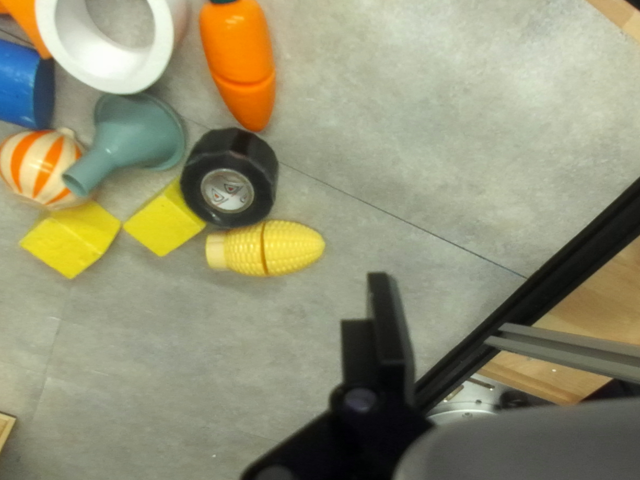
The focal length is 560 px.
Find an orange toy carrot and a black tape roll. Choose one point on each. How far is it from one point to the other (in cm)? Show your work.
Orange toy carrot: pixel (231, 19), depth ~ 27.2 cm
Black tape roll: pixel (231, 167), depth ~ 32.4 cm
Gap across the image ~ 6.2 cm
Depth gap = 32.4 - 27.2 = 5.2 cm
Total distance = sqrt(gap across the image**2 + depth gap**2) = sqrt(6.2**2 + 5.2**2) = 8.1 cm
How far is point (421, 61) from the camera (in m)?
0.312
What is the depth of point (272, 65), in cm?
29.9
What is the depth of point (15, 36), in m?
0.312
